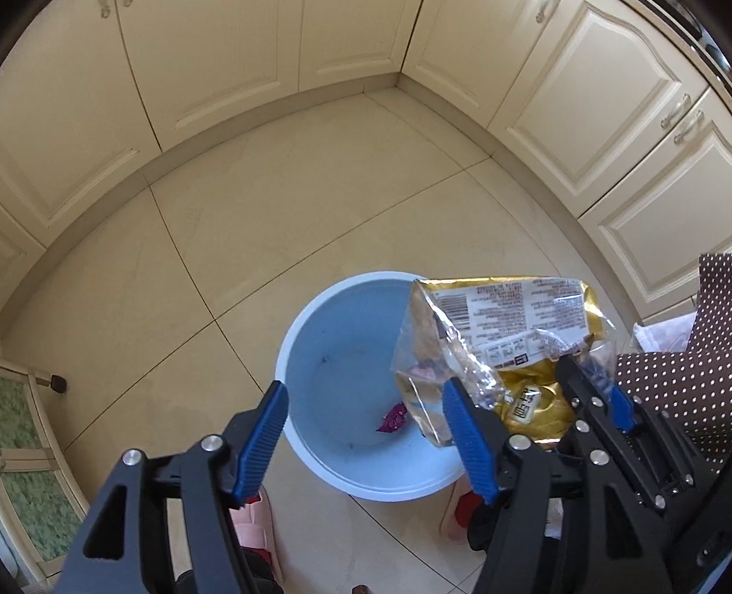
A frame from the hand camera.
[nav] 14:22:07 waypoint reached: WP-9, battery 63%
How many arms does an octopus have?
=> An octopus has eight arms.
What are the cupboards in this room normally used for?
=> Storing household items
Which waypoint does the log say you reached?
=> The log says you reached waypoint WP-9.
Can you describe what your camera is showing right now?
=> Black grippers with blue pads are over a tiled floor, one holding a gold and clear plastic package beside a light blue bin, with cream cupboards around the room.
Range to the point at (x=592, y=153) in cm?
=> I'd say 55.0 centimeters.
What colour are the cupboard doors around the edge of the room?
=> Cream
